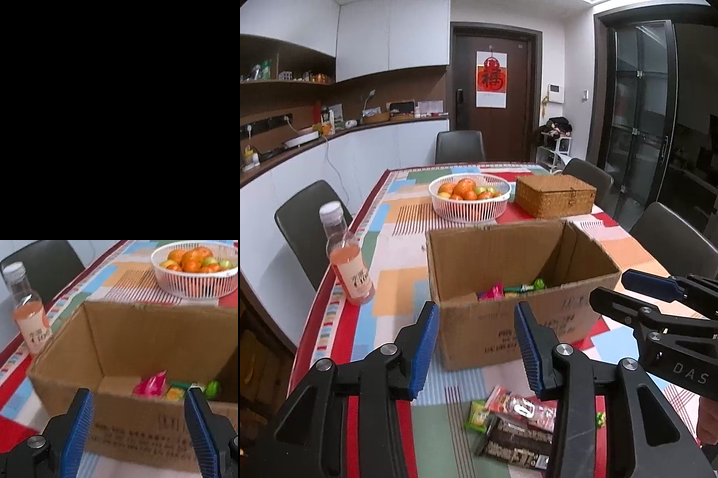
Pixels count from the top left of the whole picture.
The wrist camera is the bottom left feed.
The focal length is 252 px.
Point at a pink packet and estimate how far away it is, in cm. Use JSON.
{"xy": [151, 384], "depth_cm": 34.6}
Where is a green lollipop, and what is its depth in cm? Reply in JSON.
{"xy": [212, 387], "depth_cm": 33.3}
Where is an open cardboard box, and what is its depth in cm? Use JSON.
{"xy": [156, 356], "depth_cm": 35.9}
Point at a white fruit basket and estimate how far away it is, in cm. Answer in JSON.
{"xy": [198, 274], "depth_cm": 54.1}
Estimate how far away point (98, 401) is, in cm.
21.3
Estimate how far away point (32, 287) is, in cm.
89.1
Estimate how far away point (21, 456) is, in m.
0.07
